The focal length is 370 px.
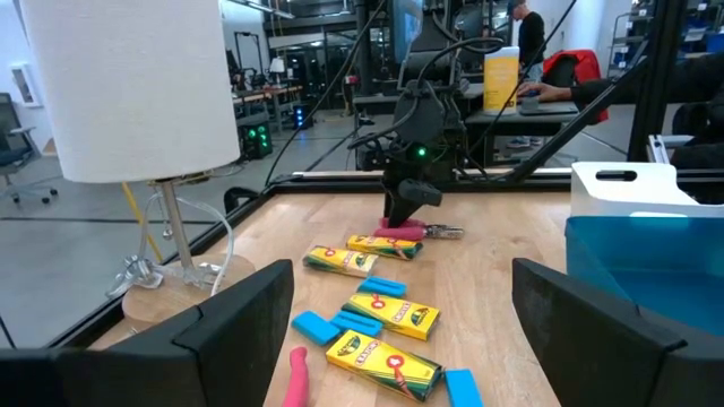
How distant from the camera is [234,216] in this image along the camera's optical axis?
668mm

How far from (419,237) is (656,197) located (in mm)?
336

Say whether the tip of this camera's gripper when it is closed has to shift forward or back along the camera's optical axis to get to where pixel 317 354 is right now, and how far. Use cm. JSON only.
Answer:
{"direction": "forward", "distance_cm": 23.2}

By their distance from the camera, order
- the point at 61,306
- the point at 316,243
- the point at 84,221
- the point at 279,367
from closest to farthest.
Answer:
the point at 279,367 → the point at 316,243 → the point at 61,306 → the point at 84,221

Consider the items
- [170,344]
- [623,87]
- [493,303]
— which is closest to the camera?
[170,344]

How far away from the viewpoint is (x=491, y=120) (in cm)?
120.4

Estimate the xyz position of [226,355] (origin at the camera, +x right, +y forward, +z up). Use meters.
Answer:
(-0.026, 0.068, -0.028)

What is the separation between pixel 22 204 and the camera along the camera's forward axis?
3.920 m

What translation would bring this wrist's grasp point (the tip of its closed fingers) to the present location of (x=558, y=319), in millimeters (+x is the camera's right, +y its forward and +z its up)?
(34, -26, -7)

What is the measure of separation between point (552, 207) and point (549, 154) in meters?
0.114

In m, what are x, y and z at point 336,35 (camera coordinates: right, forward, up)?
(-0.363, 4.676, 2.202)

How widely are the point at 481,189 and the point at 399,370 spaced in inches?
20.01

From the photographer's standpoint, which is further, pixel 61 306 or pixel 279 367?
pixel 61 306

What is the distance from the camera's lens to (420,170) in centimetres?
53.8

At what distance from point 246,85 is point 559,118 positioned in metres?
4.471

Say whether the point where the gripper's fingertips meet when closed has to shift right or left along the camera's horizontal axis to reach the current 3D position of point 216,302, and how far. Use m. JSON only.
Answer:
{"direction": "left", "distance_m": 0.041}

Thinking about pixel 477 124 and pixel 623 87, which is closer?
pixel 623 87

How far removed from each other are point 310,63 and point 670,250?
4977 mm

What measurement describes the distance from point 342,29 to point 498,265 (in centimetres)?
484.2

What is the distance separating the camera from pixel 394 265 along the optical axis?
19.26 inches

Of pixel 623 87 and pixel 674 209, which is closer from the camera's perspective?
pixel 674 209

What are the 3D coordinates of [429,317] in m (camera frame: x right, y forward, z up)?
(0.064, 0.365, -0.110)

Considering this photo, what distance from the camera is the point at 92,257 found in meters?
2.587

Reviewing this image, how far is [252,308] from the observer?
3.09 inches

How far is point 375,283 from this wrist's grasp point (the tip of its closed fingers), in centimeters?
32.8

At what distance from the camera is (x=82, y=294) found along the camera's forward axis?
6.939ft

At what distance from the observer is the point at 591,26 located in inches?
169.12
